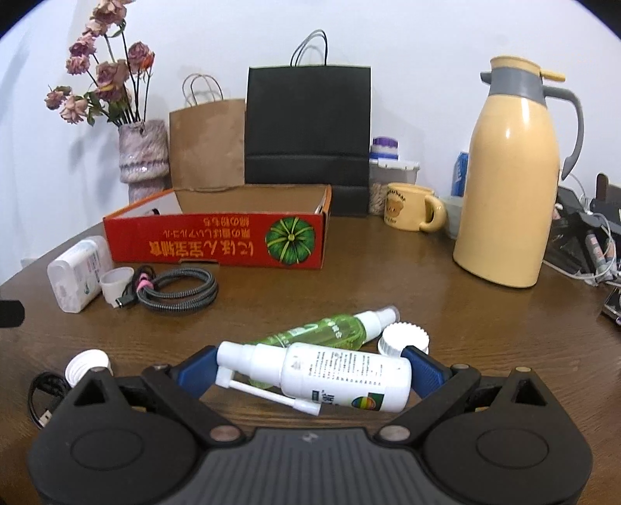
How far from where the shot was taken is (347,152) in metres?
0.534

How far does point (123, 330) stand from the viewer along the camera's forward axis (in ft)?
0.753

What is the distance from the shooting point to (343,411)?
6.62 inches

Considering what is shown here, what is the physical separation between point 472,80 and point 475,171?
0.466m

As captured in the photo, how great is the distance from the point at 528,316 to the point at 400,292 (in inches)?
6.20

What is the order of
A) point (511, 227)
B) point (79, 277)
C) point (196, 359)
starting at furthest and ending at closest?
point (511, 227) > point (79, 277) > point (196, 359)

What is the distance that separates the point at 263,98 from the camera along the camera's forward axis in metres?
0.494

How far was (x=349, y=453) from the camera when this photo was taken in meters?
0.050

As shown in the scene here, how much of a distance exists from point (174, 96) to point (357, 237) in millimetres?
601

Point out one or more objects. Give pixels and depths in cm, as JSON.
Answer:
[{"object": "white spray bottle", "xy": [329, 375], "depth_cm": 11.5}, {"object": "worktop", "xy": [387, 280], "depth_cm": 33.2}, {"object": "red cardboard box", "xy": [217, 243], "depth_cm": 34.3}, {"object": "green spray bottle", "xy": [329, 330], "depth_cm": 19.5}]

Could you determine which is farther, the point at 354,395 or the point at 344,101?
the point at 344,101

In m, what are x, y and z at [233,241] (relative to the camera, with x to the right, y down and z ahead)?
(-0.094, -0.048, 0.339)

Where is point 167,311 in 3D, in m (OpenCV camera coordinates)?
(-0.135, 0.029, 0.246)

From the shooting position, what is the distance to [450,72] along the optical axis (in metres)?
0.520

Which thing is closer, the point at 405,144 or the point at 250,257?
the point at 250,257

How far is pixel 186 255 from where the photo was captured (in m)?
0.355

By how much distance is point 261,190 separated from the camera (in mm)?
529

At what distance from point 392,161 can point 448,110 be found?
255mm
